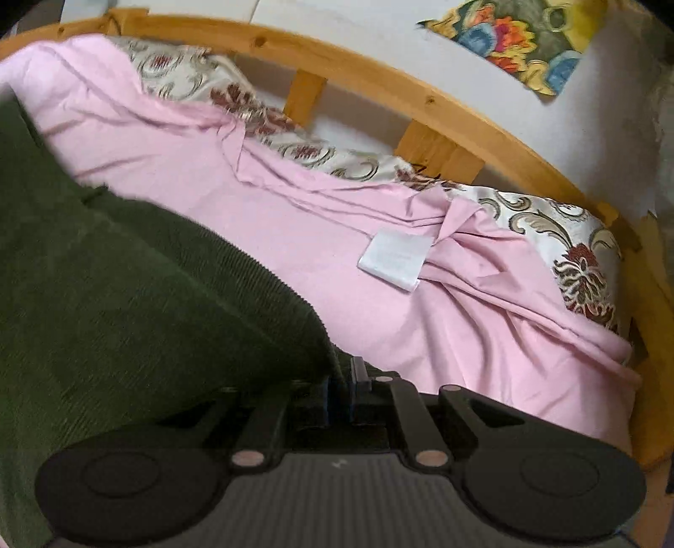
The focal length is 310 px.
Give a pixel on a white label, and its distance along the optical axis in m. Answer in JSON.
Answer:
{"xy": [396, 257], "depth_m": 0.267}

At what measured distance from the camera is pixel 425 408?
7.7cm

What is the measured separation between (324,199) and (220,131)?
0.605ft

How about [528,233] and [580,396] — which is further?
[528,233]

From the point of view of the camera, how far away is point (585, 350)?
19.9 cm

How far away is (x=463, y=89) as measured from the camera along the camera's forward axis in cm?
38.2

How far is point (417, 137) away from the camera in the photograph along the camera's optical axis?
0.399 metres

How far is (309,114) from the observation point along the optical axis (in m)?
0.433

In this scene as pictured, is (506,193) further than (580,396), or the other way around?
(506,193)

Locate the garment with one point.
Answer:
[126, 304]

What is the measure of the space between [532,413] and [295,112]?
50.2cm

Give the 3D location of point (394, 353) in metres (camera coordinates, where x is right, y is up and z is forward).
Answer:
(0.042, -0.048, 0.239)

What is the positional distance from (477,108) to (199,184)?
422 millimetres

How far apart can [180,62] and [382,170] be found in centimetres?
39.1

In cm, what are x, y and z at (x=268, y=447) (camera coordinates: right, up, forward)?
(-1.5, -3.3, 5.9)

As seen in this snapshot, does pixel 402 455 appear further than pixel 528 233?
No

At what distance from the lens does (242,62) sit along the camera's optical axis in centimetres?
40.9

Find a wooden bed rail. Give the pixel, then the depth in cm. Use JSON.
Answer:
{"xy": [379, 76], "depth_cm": 35.6}

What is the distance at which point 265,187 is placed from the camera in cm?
31.1

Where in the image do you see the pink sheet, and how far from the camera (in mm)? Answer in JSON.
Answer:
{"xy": [294, 219], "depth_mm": 294}

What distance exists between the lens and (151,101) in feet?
1.080

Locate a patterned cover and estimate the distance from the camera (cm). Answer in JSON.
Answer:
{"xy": [568, 235], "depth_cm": 27.0}
